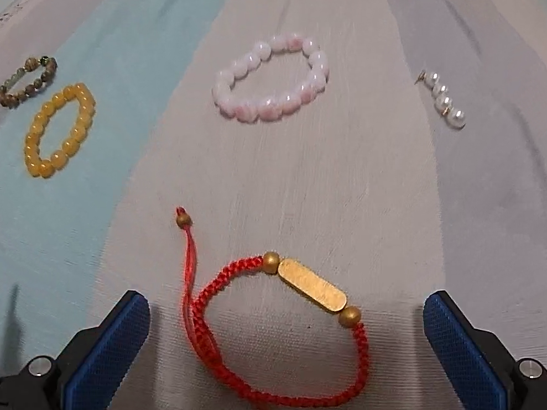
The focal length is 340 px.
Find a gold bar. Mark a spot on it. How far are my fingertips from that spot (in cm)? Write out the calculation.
Where the fingertips would meet: at (293, 295), depth ≈ 12.9 cm
Gold bar: at (307, 281), depth ≈ 12.4 cm
Forward = object depth − fingertip depth = 12.4 − 12.9 = -0.5 cm
Right of the fingertips ≈ 0.5 cm
Down from the fingertips ≈ -0.7 cm
Distance = √(forward² + right² + down²) = √((-0.5)² + 0.5² + (-0.7)²) = 1.0 cm
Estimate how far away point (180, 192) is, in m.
0.152
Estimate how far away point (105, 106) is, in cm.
18.4
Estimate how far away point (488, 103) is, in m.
0.186
